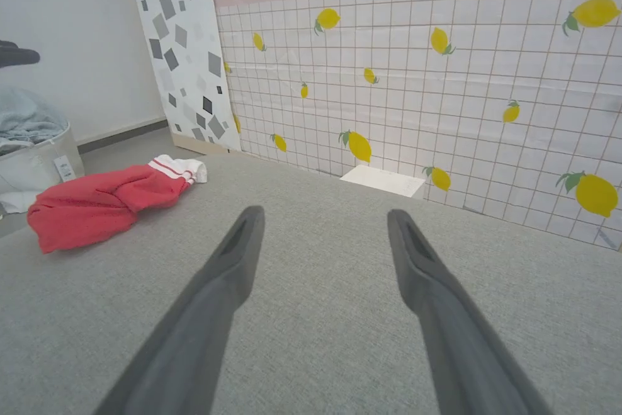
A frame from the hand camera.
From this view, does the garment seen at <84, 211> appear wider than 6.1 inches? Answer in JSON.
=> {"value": false}
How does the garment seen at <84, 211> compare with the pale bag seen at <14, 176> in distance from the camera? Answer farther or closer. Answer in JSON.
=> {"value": "closer"}
